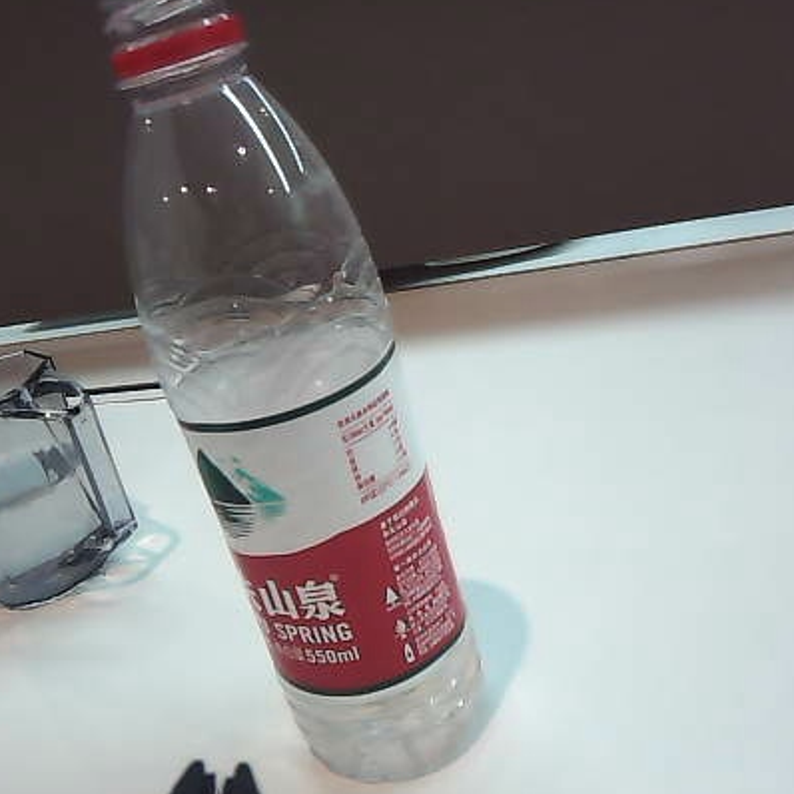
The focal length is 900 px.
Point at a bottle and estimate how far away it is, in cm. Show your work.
Position in the image: (294, 401)
Opposite edges: (174, 414), (393, 341)
Apparent size = sqrt((393 - 174)^2 + (414 - 341)^2) = 231 px
Physical size: about 6.1 cm
Distance = focal length * physical size / apparent size = 900 * 6.1 / 231 = 23.8 cm
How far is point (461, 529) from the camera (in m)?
0.39
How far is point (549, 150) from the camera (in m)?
0.59
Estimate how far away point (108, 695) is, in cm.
35.9
